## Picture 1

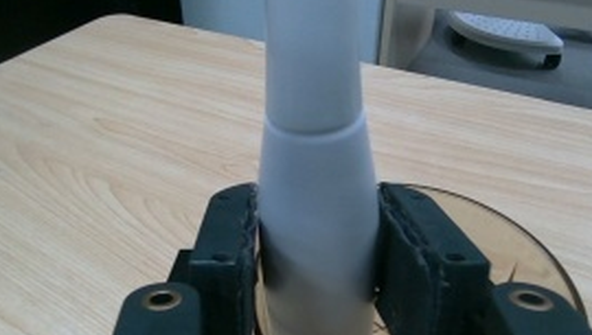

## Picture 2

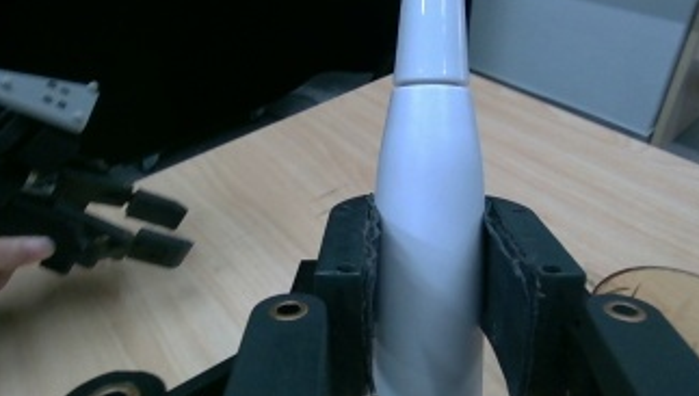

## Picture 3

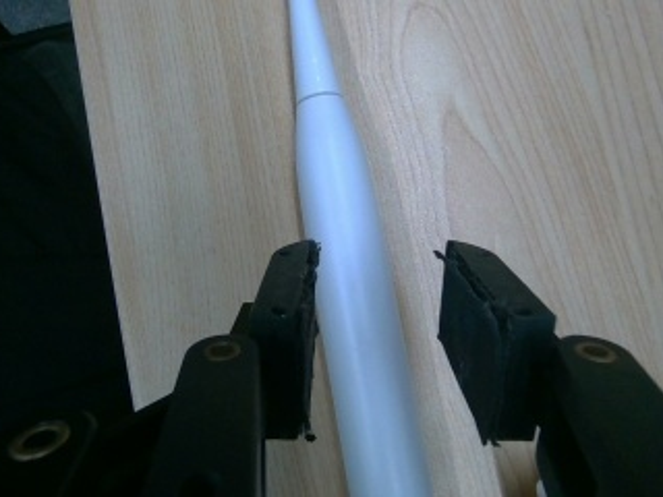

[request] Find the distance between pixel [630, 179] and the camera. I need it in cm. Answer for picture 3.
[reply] 15.4 cm
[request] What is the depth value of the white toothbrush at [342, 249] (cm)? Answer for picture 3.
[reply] 14.0 cm
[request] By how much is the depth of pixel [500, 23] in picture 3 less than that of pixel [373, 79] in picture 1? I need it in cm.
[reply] 24.9 cm
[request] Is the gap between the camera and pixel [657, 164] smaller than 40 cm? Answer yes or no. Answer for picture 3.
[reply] yes
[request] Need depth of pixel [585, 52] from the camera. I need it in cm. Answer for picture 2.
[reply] 137.1 cm
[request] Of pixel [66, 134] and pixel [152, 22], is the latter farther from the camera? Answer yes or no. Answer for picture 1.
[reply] yes
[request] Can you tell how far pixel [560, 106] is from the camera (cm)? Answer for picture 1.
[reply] 37.3 cm
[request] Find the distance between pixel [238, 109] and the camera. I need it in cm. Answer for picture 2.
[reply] 150.9 cm
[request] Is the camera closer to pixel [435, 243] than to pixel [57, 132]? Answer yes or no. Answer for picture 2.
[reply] yes
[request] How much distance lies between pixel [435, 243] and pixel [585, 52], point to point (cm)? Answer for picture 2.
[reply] 152.3 cm
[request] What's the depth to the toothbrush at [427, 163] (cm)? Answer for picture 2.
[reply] 9.3 cm
